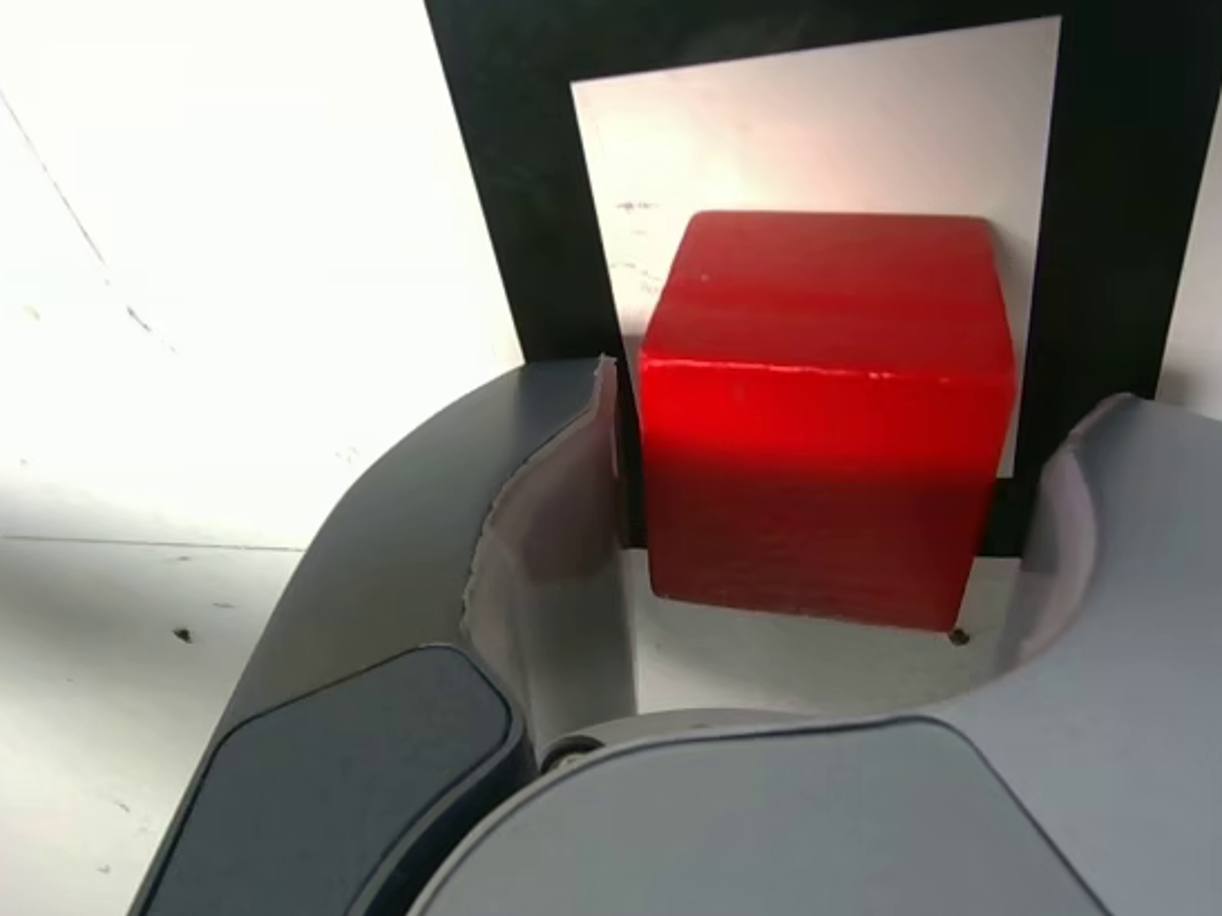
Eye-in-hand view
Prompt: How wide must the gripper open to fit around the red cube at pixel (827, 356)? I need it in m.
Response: 0.040 meters

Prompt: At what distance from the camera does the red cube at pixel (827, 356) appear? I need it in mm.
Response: 96 millimeters

